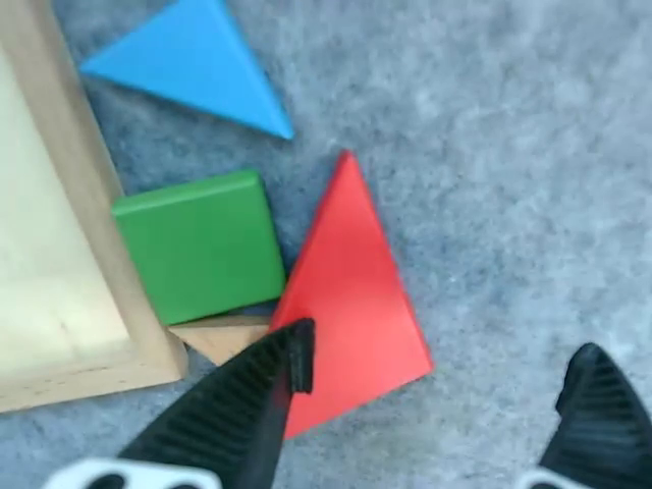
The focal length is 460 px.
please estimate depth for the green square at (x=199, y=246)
~4.4 inches
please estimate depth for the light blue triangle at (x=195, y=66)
~3.7 inches
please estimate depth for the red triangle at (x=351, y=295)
~4.7 inches
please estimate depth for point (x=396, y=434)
~5.7 inches
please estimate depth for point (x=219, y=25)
~3.5 inches
